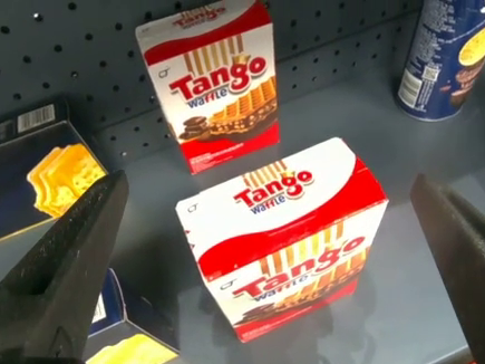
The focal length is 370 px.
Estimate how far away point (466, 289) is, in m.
0.094
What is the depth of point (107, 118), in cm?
35.0
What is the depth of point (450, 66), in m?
0.321
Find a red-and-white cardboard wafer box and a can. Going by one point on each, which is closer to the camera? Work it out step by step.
Red-and-white cardboard wafer box: pixel (281, 224), depth ≈ 17.6 cm
Can: pixel (459, 26), depth ≈ 29.0 cm
Compare the depths: 17.6 < 29.0
Closer to the camera: red-and-white cardboard wafer box
